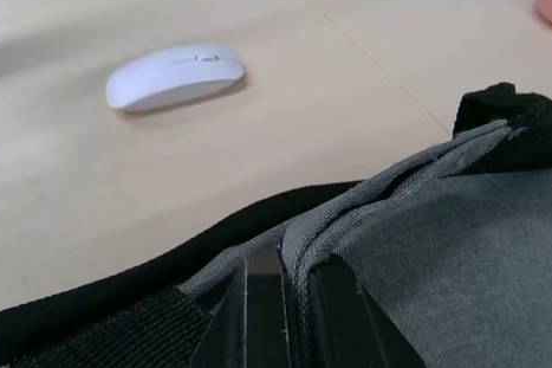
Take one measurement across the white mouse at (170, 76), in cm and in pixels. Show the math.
Actual size ≈ 10.3 cm
Edge pixels: (106, 93), (238, 59)
Apparent size = √((238 - 106)² + (93 - 59)²) = 136 px
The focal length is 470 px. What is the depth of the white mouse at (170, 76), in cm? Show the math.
Distance from the camera = focal length · actual size / apparent size = 470 · 10.3 / 136 = 35.6 cm
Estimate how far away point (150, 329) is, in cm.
10.4
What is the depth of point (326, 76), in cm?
34.4
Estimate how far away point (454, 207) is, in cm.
12.3
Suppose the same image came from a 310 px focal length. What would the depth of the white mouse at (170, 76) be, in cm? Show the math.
Distance from the camera = focal length · actual size / apparent size = 310 · 10.3 / 136 = 23.5 cm
